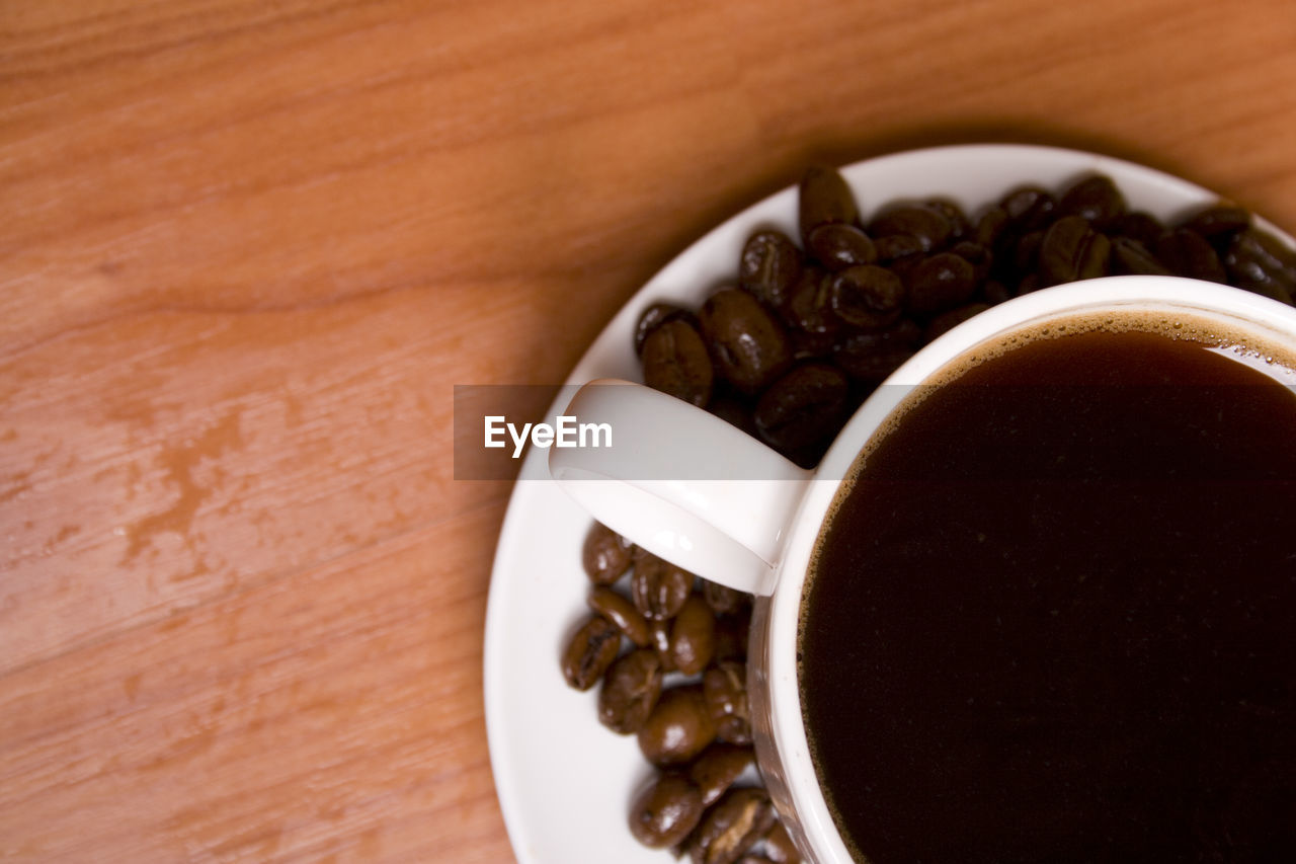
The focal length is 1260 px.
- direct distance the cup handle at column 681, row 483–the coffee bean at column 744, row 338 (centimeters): 4.4
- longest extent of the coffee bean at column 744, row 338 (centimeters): 1.3
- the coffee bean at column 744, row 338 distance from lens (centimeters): 15.7
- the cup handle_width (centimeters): 1.4
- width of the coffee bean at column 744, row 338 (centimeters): 0.9
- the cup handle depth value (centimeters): 11.7
